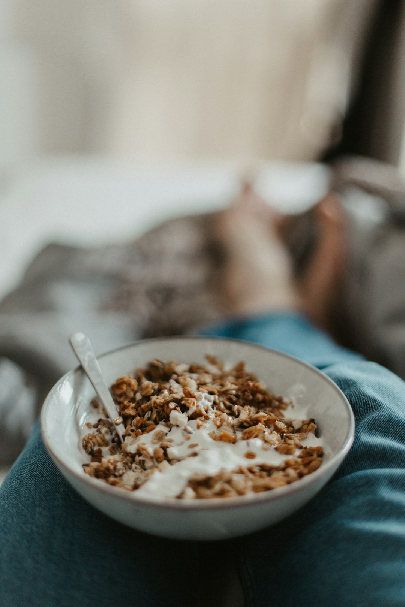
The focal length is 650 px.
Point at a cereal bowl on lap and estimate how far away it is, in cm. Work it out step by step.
Pixel: (199, 435)
Edges: (44, 438), (352, 433)
Span in the image = sqrt((352 - 44)^2 + (438 - 433)^2) = 308 px
Actual span ≈ 16.2 cm
Distance from the camera = focal length * actual span / span in the image = 650 * 16.2 / 308 = 34.2 cm
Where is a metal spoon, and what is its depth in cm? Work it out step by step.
Pixel: (95, 377)
Edges: (76, 333), (123, 441)
Span in the image = sqrt((123 - 76)^2 + (441 - 333)^2) = 118 px
Actual span ≈ 6.9 cm
Distance from the camera = focal length * actual span / span in the image = 650 * 6.9 / 118 = 38.0 cm
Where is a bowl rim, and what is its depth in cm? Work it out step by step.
Pixel: (202, 502)
Edges: (44, 444), (353, 441)
Span in the image = sqrt((353 - 44)^2 + (444 - 441)^2) = 309 px
Actual span ≈ 13.7 cm
Distance from the camera = focal length * actual span / span in the image = 650 * 13.7 / 309 = 28.8 cm
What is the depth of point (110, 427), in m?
0.37
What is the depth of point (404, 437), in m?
0.37
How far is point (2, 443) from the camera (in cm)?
46.5
